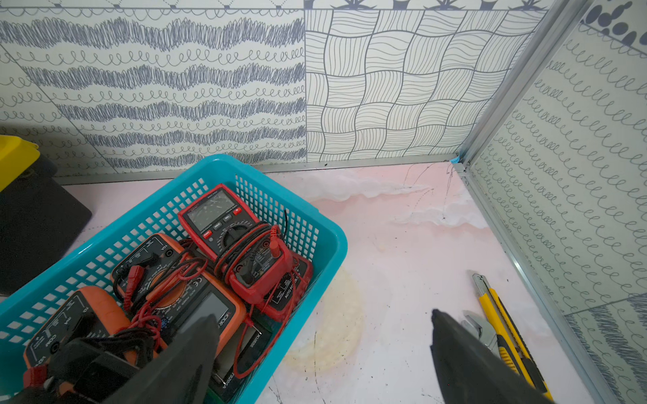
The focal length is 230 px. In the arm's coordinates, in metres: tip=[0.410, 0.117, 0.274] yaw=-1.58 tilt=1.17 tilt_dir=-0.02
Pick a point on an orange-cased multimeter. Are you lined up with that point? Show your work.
Orange-cased multimeter: at (91, 314)
Going straight down, the gripper lands at: (315, 378)
Offset right in the picture ≈ -0.233 m
Offset up in the picture ≈ 0.039 m
Picture right, in the arm's axes = (cos(yaw), sin(yaw)) = (cos(-1.58), sin(-1.58)) = (-0.009, -1.000)
Picture up, in the arm's axes = (-sin(yaw), cos(yaw)) = (1.000, -0.009)
Move = offset right × picture right + offset up × picture up = -0.233 × (-0.009, -1.000) + 0.039 × (1.000, -0.009) = (0.041, 0.233) m
New position = tip + move = (0.410, 0.117) + (0.041, 0.233) = (0.451, 0.350) m
Length of the move = √(0.041² + 0.233²) = 0.237 m
Lined up (within 0.02 m)? 0.237 ≥ 0.02, so no
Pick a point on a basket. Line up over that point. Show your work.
Basket: at (315, 237)
Going straight down, the gripper lands at: (315, 378)
Offset right in the picture ≈ -0.004 m
Offset up in the picture ≈ 0.143 m
Picture right, in the arm's axes = (cos(yaw), sin(yaw)) = (cos(-1.58), sin(-1.58)) = (-0.009, -1.000)
Picture up, in the arm's axes = (-sin(yaw), cos(yaw)) = (1.000, -0.009)
Move = offset right × picture right + offset up × picture up = -0.004 × (-0.009, -1.000) + 0.143 × (1.000, -0.009) = (0.143, 0.003) m
New position = tip + move = (0.410, 0.117) + (0.143, 0.003) = (0.553, 0.120) m
Length of the move = √(0.143² + 0.003²) = 0.143 m
Already lined up (within 0.02 m)? 0.143 ≥ 0.02, so no
